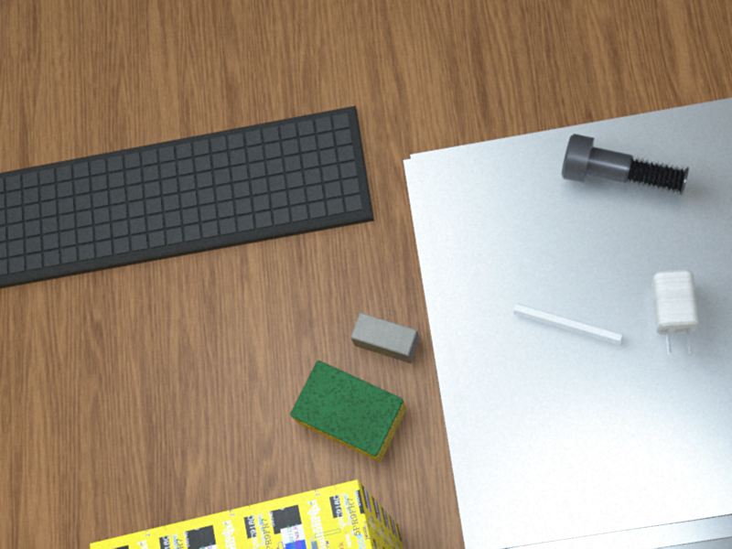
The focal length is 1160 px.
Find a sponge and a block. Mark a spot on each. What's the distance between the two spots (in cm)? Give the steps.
Sponge: pixel (349, 410), depth ≈ 110.1 cm
Block: pixel (385, 338), depth ≈ 112.3 cm
Gap in the image plane ≈ 7.6 cm
Depth gap = 112.3 - 110.1 = 2.2 cm
Straight-line distance = sqrt(gap in the image plane^2 + depth gap^2) = sqrt(7.6^2 + 2.2^2) = 7.9 cm
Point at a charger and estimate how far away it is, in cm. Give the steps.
Location: (675, 305)
Opposite edges: (655, 314), (696, 310)
Span in pixels = sqrt((696 - 655)^2 + (314 - 310)^2) = 41 px
Real span ≈ 2.5 cm
Depth = focal length * real span / span in pixels = 1160 * 2.5 / 41 = 70.7 cm
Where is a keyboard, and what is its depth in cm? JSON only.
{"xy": [183, 197], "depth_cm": 121.7}
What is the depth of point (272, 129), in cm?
122.9
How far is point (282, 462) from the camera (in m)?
1.132
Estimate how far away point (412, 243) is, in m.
1.187
